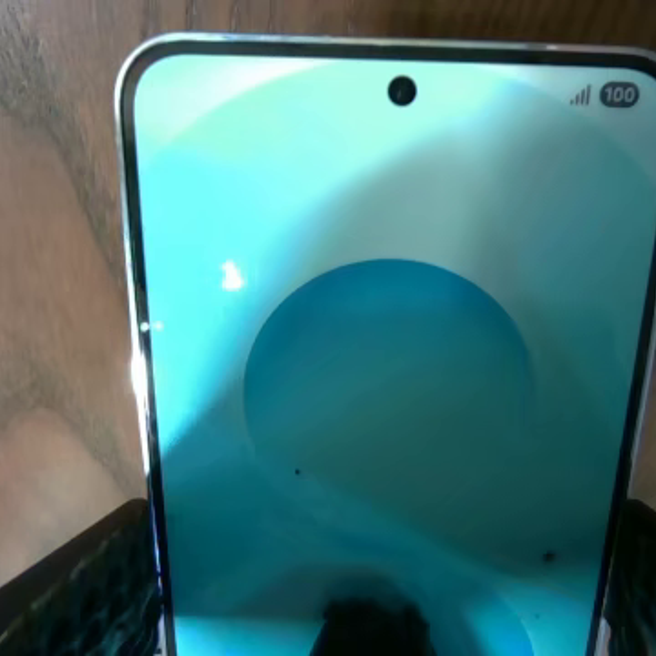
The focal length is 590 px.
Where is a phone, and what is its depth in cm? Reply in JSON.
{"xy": [401, 197], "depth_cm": 7.4}
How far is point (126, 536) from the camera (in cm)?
8.5
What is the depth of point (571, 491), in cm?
8.5
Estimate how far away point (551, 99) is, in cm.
7.1
